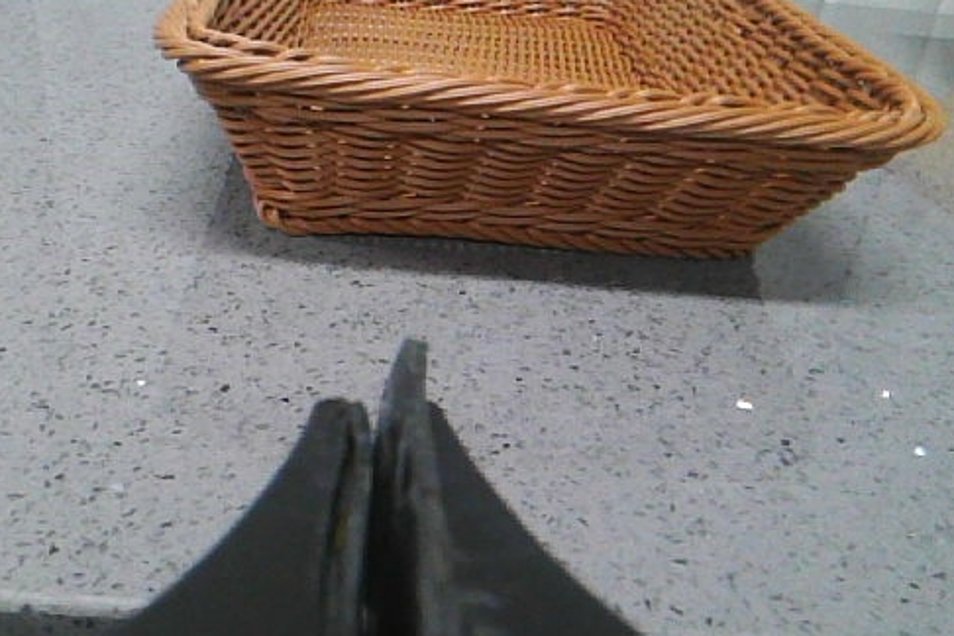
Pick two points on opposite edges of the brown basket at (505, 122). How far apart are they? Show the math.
Actual span ≈ 23.6 cm
Opposite edges: (164, 53), (928, 98)
Apparent span = √((928 - 164)² + (98 - 53)²) = 765 px
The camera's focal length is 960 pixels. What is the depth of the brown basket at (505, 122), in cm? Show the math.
Distance from the camera = focal length · actual span / apparent span = 960 · 23.6 / 765 = 29.6 cm
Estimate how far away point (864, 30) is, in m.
0.701
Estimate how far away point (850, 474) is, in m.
0.241
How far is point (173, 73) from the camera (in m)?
0.463
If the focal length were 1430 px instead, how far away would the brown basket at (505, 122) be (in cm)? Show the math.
Distance from the camera = focal length · actual span / apparent span = 1430 · 23.6 / 765 = 44.1 cm
